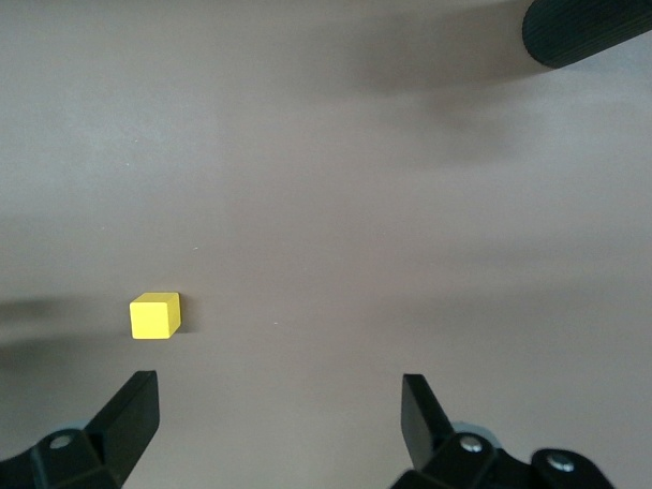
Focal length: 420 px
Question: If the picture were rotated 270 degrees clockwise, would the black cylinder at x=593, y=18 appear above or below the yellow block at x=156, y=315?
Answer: above

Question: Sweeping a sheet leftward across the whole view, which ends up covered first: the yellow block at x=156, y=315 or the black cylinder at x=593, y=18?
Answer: the black cylinder

